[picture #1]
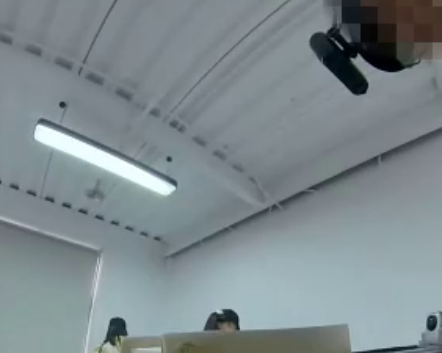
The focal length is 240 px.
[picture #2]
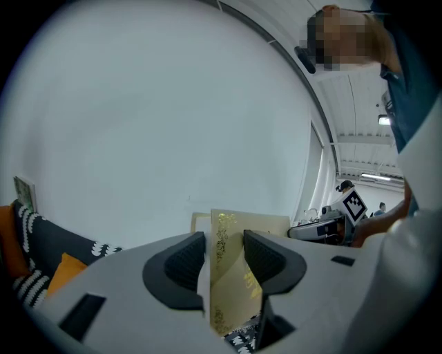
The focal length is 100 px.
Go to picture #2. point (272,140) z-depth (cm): 67
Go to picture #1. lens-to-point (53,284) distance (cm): 230
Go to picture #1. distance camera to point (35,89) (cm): 156
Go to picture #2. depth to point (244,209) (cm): 61
